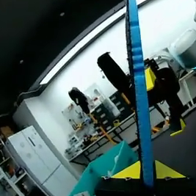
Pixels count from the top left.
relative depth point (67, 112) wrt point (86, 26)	0.79 meters
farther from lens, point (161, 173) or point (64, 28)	point (64, 28)
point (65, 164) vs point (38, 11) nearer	point (38, 11)
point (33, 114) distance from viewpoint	3.46 meters
